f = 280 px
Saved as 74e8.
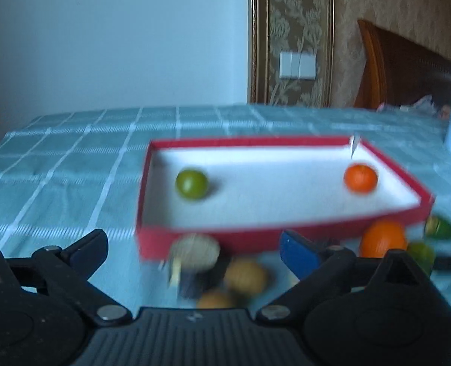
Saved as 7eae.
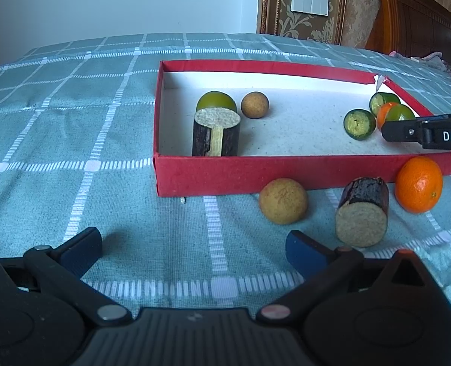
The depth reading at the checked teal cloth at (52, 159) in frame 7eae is 20 cm.
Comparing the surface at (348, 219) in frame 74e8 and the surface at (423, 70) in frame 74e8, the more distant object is the surface at (423, 70) in frame 74e8.
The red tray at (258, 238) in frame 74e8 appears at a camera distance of 21 cm.
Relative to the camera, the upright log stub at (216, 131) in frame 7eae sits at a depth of 18 cm.
